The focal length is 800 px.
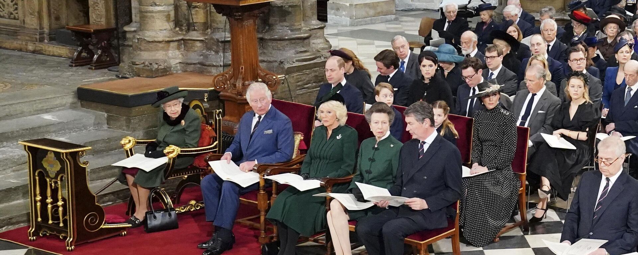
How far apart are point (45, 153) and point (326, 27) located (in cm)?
1098

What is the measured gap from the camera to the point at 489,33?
8891 mm

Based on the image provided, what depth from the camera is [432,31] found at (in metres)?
10.7

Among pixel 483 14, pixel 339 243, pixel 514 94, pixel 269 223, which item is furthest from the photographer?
pixel 483 14

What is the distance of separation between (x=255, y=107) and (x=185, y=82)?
8.49 ft

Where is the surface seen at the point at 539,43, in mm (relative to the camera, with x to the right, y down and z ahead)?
(2131, -808, 7754)

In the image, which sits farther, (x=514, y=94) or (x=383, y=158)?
(x=514, y=94)

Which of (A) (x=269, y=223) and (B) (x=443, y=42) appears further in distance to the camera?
(B) (x=443, y=42)

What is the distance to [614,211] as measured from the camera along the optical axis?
14.4ft

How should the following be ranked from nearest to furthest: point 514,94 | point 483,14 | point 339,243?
point 339,243 < point 514,94 < point 483,14

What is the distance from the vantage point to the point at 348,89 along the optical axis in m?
6.72

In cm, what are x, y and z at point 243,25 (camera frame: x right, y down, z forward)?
(-68, -92, 722)

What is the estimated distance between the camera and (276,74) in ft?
26.5

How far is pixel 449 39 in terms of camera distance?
1017cm

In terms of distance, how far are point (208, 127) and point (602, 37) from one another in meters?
4.91

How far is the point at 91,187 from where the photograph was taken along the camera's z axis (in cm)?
675

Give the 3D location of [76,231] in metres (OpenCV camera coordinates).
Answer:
(-1.73, 0.74, 5.71)

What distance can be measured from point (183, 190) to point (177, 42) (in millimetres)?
2544

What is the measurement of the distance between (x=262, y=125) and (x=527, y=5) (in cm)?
735

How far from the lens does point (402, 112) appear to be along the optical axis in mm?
6176

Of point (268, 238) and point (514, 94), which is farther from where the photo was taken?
point (514, 94)

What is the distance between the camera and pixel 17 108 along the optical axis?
773 centimetres

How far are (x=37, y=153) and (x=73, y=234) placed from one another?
65 cm
